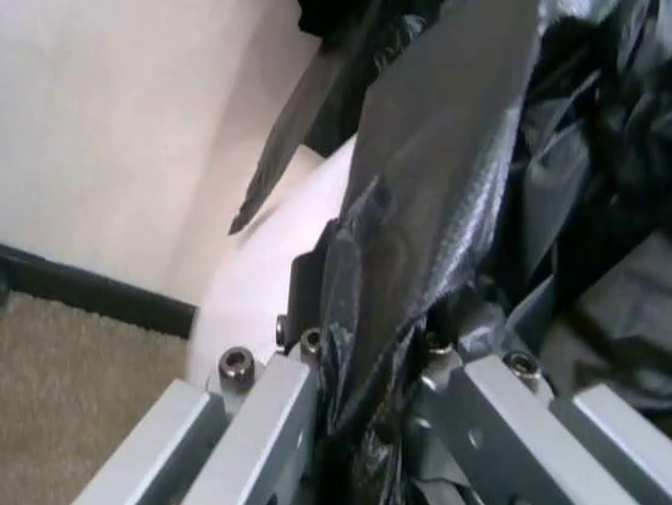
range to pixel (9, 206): 38.9 centimetres
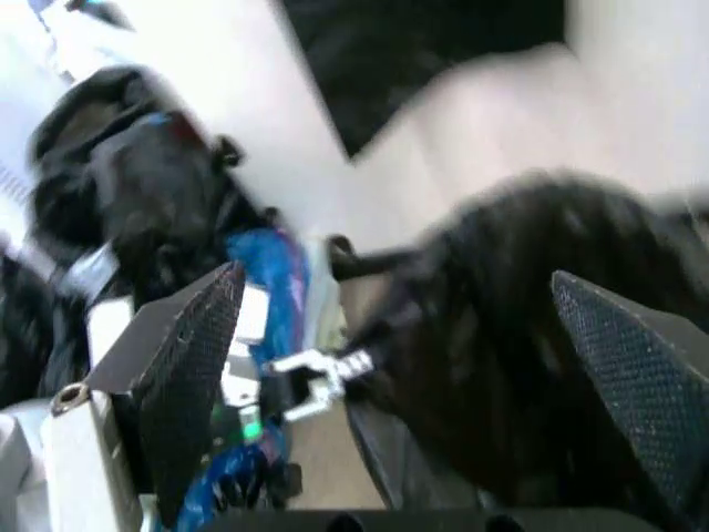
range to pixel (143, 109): 94.6 centimetres
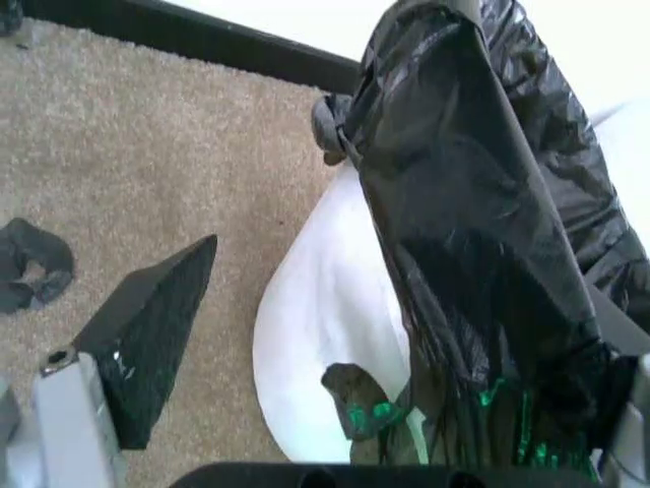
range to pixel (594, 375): 8.0 centimetres
